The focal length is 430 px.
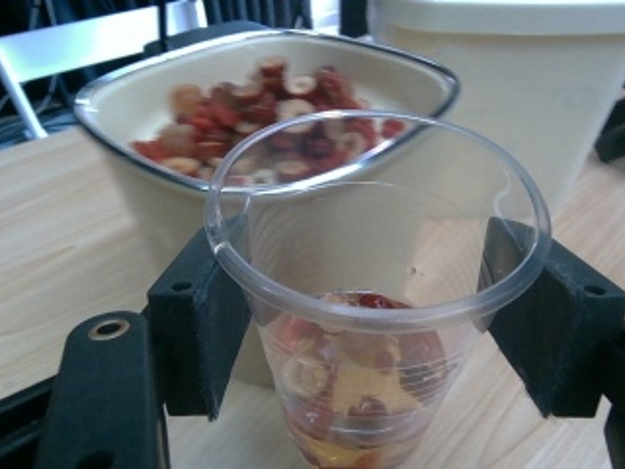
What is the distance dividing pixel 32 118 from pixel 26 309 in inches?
64.80

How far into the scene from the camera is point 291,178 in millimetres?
115

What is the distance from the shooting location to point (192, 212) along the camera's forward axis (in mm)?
142

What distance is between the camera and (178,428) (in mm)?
208

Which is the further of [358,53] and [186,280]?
[358,53]

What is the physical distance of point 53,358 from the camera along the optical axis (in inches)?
9.41

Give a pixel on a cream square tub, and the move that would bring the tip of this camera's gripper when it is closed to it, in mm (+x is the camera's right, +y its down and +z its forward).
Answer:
[508, 88], offset (101, -93, 130)

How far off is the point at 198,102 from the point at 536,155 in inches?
8.47

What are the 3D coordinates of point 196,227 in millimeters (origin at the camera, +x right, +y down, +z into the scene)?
(-39, -2, 145)

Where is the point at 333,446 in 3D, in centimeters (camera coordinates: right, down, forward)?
(0.5, 5.2, 10.3)

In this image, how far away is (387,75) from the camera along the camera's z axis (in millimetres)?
212

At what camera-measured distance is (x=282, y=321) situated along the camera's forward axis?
73 millimetres

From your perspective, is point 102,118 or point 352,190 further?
point 102,118

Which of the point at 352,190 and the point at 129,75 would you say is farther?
the point at 129,75

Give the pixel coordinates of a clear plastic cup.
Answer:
(370, 294)

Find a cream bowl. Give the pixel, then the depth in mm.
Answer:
(149, 118), 209 mm

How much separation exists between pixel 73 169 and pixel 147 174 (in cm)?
30.2

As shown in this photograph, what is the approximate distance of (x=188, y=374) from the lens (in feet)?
0.252

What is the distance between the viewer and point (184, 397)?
79 millimetres

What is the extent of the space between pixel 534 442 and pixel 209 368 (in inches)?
7.08
